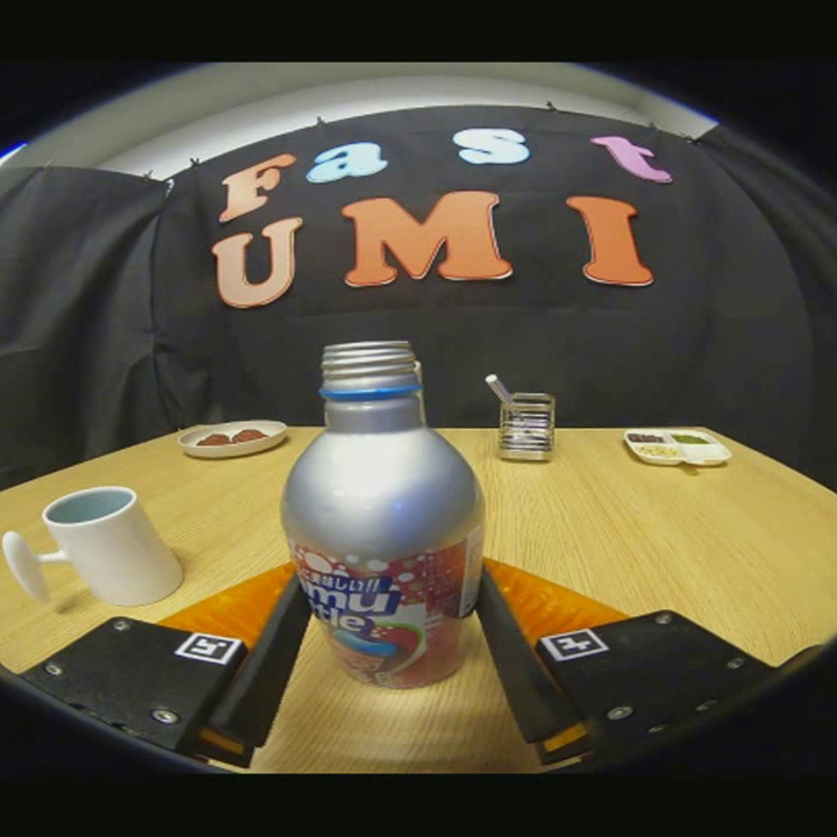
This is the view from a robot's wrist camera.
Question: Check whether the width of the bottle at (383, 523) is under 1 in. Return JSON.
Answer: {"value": false}

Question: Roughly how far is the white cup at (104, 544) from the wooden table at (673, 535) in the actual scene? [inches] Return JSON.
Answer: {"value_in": 16.8}

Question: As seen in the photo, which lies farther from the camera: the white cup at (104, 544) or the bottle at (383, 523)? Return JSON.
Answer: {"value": "white cup"}

